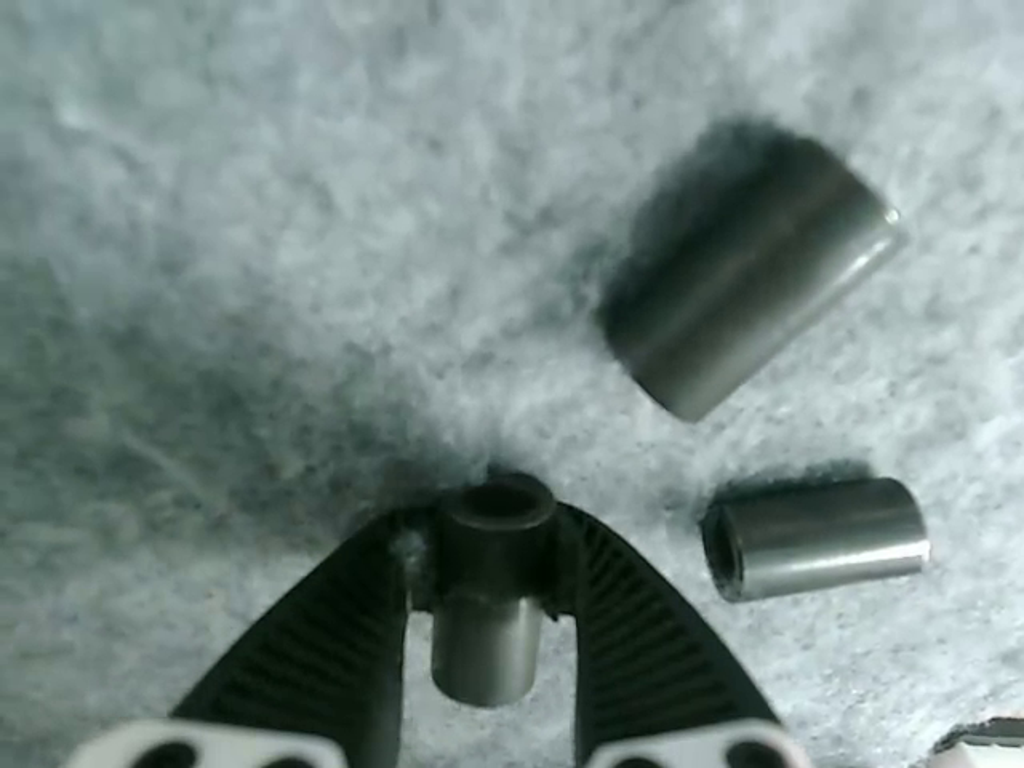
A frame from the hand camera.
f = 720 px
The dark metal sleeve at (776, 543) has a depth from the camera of 11.9 centimetres.
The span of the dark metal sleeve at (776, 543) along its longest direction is 3.6 centimetres.
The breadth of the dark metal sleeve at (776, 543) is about 1.7 centimetres.
